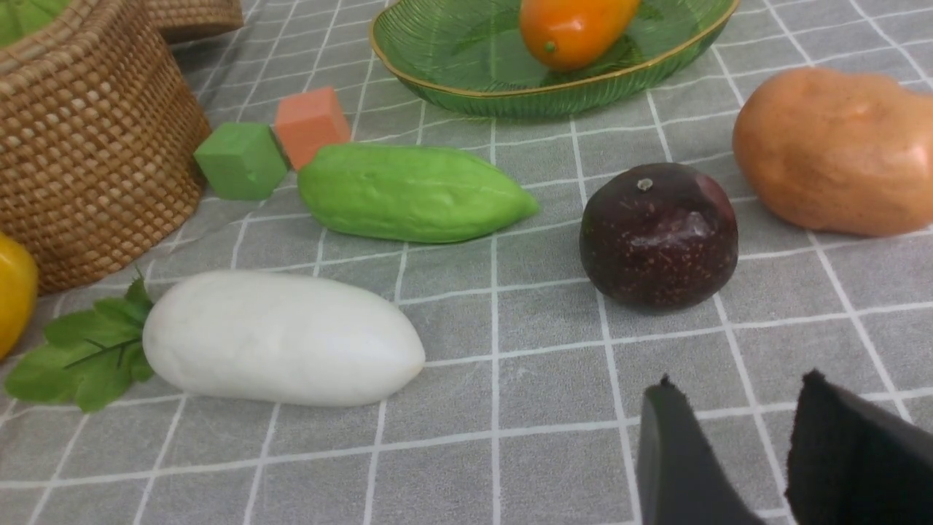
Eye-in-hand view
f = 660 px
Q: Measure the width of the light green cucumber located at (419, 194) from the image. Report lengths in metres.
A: 0.048 metres.
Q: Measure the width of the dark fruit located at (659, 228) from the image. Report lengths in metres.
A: 0.062 metres.
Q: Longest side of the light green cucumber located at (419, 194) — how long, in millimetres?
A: 125 millimetres.
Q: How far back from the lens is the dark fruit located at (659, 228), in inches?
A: 10.0 inches.
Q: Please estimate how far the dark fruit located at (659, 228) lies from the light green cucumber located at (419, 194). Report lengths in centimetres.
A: 11.6 centimetres.
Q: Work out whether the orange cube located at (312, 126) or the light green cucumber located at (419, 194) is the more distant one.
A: The orange cube.
